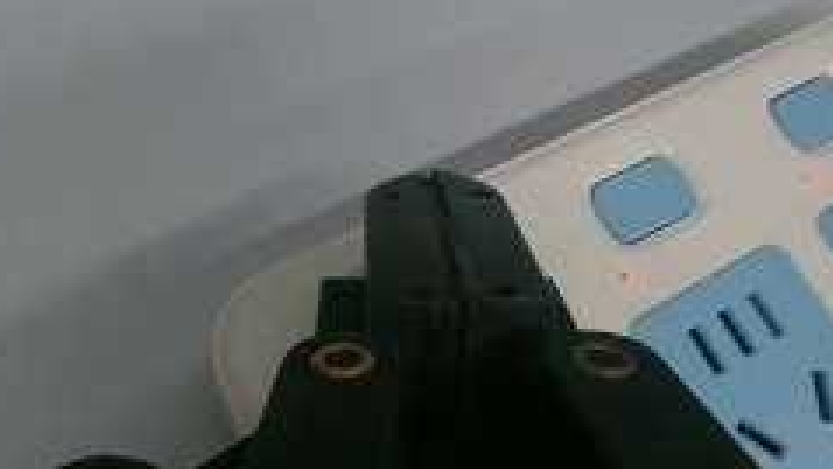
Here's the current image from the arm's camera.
If you stood opposite the camera facing the lens, which side is the power strip on, left or right?

Left

Counting the blue switch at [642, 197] and the power strip, how many lie further right in the image than the power strip: none or one?

None

